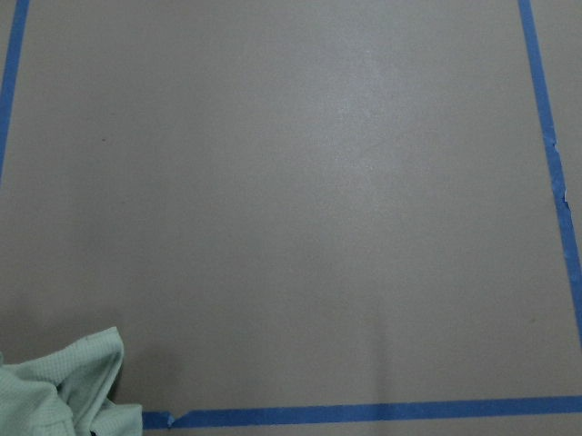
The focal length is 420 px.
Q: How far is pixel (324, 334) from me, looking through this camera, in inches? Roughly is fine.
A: 11 inches
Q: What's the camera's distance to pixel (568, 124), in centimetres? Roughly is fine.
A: 31 centimetres
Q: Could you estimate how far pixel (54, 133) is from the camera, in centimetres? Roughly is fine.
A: 30 centimetres
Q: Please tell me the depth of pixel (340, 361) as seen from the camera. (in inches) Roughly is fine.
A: 10 inches
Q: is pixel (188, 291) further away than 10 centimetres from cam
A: yes
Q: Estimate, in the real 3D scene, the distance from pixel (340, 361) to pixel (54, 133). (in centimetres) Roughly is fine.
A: 25 centimetres
